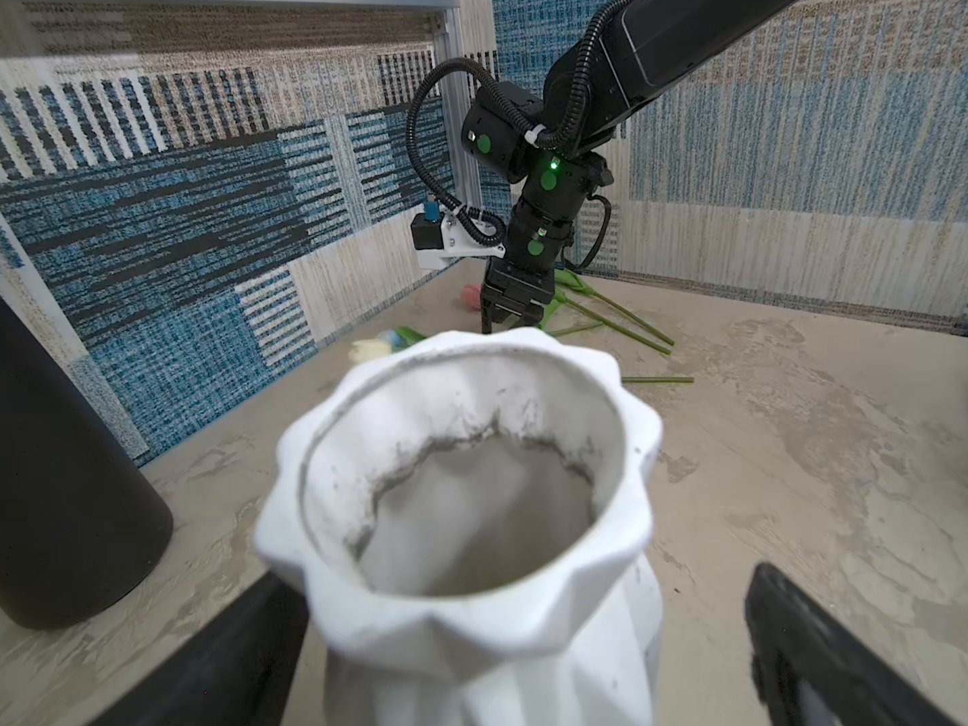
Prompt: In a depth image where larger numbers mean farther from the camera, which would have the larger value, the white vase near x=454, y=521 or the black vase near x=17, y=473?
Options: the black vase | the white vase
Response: the black vase

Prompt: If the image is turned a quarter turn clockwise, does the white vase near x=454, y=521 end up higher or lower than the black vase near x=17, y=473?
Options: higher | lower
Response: lower

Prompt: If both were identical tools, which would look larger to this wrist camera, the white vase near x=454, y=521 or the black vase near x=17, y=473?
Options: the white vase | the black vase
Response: the white vase

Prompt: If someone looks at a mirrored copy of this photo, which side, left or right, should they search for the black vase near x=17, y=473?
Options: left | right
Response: right

